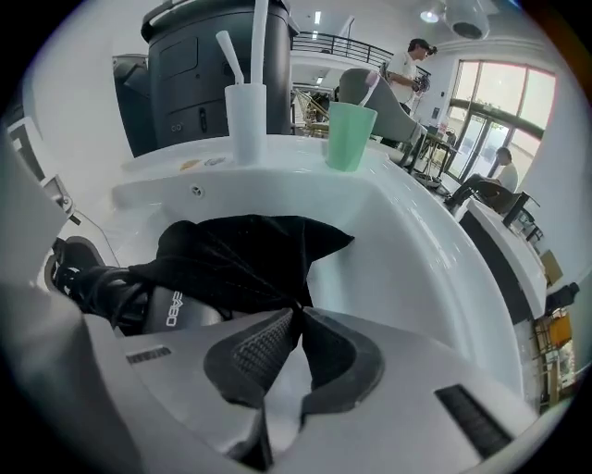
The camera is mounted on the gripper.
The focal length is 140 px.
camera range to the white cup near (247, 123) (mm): 148
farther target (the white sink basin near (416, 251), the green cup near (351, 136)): green cup
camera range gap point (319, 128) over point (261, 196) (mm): 690
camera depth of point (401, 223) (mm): 130
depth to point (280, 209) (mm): 222
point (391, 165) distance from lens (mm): 212
